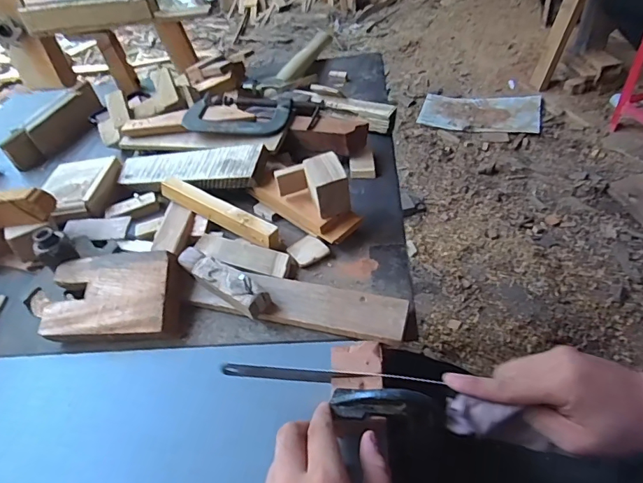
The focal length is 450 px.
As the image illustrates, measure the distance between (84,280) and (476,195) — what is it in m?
1.47

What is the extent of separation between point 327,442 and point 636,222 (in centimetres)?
154.1

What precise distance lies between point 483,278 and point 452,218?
302 millimetres

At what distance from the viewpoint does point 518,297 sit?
129.8 centimetres

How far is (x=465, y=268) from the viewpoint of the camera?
140.4 cm

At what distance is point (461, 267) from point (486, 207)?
1.073 feet

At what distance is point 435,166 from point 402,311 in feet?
4.93

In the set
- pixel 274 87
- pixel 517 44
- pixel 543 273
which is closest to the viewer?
pixel 274 87

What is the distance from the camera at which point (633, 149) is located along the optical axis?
1.70 m

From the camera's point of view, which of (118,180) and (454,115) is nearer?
(118,180)

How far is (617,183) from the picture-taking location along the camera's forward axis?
1561mm

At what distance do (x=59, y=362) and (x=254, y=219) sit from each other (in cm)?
24.1

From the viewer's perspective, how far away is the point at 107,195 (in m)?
0.62

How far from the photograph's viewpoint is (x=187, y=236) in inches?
21.44

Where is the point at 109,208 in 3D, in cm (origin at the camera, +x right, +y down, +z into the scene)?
(-28.2, -4.3, 60.9)

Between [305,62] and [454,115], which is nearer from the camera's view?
[305,62]

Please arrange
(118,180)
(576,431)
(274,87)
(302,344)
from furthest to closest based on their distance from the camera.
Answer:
(274,87), (118,180), (302,344), (576,431)

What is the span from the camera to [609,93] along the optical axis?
6.662 feet

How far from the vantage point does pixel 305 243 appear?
0.52 m

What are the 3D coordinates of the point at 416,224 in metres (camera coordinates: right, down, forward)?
(0.336, -0.060, 1.579)

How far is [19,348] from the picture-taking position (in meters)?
0.48

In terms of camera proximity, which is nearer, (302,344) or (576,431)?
(576,431)

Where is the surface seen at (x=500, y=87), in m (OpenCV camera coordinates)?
(0.909, -0.780, 2.272)
